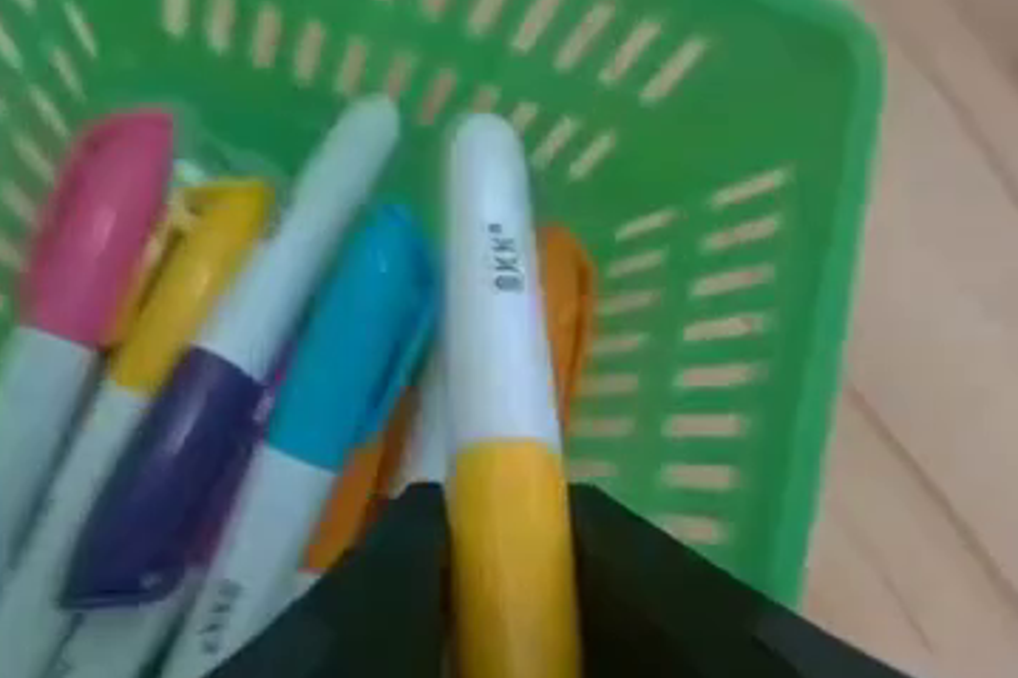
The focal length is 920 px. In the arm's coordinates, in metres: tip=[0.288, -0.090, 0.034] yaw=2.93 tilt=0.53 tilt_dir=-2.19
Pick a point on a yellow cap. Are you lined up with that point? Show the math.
Yellow cap: pixel (503, 523)
Going straight down, the gripper lands at: (505, 512)
Offset right in the image ≈ -0.006 m
Offset up in the image ≈ 0.000 m
Image right, in the arm's axes = (cos(yaw), sin(yaw)) = (cos(2.93), sin(2.93)) = (-0.978, 0.210)
Image up, in the arm's axes = (-sin(yaw), cos(yaw)) = (-0.210, -0.978)
Move = offset right × image right + offset up × image up = -0.006 × (-0.978, 0.210) + 0.000 × (-0.210, -0.978) = (0.006, -0.001) m
Target = tip + move = (0.288, -0.090) + (0.006, -0.001) = (0.294, -0.091) m
Distance to move = √(0.006² + (-0.001)²) = 0.006 m
Lined up (within 0.02 m)? 0.006 < 0.02, so yes
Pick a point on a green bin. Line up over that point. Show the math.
Green bin: pixel (696, 180)
Going straight down, the gripper lands at: (505, 512)
Offset right in the image ≈ 0.036 m
Offset up in the image ≈ 0.048 m
Image right, in the arm's axes = (cos(yaw), sin(yaw)) = (cos(2.93), sin(2.93)) = (-0.978, 0.210)
Image up, in the arm's axes = (-sin(yaw), cos(yaw)) = (-0.210, -0.978)
Move = offset right × image right + offset up × image up = 0.036 × (-0.978, 0.210) + 0.048 × (-0.210, -0.978) = (-0.045, -0.039) m
Target = tip + move = (0.288, -0.090) + (-0.045, -0.039) = (0.243, -0.129) m
Distance to move = √((-0.045)² + (-0.039)²) = 0.060 m
Lined up before the move (within 0.02 m)? 0.060 ≥ 0.02, so no
